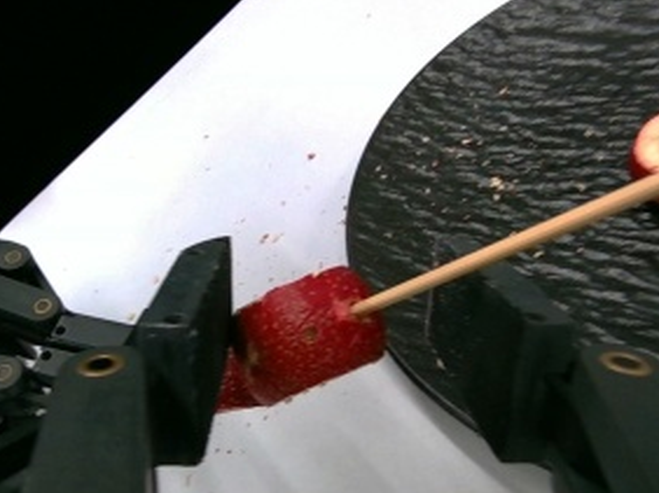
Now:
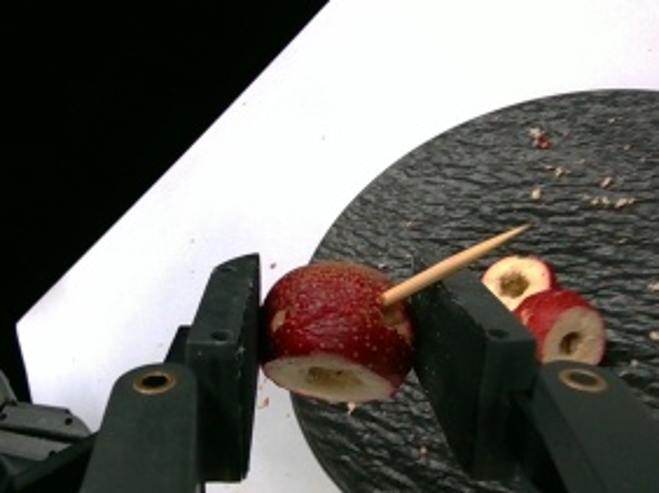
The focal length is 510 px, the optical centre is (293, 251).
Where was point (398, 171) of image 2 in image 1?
[485, 30]
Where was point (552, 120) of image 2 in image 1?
out of view
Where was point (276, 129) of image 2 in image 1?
[309, 12]
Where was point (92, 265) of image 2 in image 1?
[87, 169]
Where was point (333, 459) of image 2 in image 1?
[420, 366]
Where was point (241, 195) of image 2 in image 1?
[267, 84]
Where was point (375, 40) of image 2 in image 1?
out of view
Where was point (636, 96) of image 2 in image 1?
out of view
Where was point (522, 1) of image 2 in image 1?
out of view
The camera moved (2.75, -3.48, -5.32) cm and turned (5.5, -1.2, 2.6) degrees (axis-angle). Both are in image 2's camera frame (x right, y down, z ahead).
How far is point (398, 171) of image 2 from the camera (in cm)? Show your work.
Same point in image 1: (485, 30)
Lens distortion: small
Without the rotation = (485, 30) rotated by (-5.5, 1.2, -2.6) degrees = (481, 76)
Parallax in y = 76 − 171 = -95 px
Pixels from centre = 76 − 251 = -175 px
Depth = (focal length × move down − pixels from centre × move ahead) ÷ parallax = (510 × (-3.48) − (-175) × (-5.32)) ÷ (-95) = (-1774.8 − 931) ÷ (-95) = -2705.8 ÷ (-95) = 28.5 cm
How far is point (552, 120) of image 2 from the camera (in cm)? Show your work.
Same point in image 1: out of view, so can't triangulate
Estimated depth ≈ 24.0 cm
